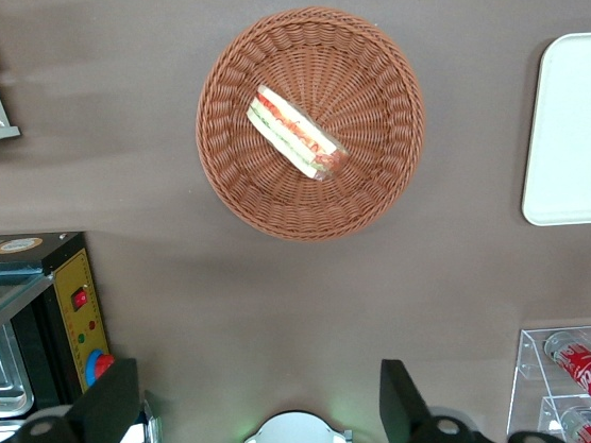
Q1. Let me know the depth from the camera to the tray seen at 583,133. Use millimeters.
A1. It's 585 millimeters away.

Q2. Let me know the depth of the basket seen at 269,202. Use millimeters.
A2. It's 589 millimeters away.

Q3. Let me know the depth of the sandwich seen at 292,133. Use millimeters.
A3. It's 484 millimeters away.

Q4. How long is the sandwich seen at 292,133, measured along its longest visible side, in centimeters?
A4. I'd guess 13.9 centimeters.

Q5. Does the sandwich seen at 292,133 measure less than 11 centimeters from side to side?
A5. Yep

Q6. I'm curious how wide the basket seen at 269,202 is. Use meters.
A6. Around 0.289 meters, I'd say.

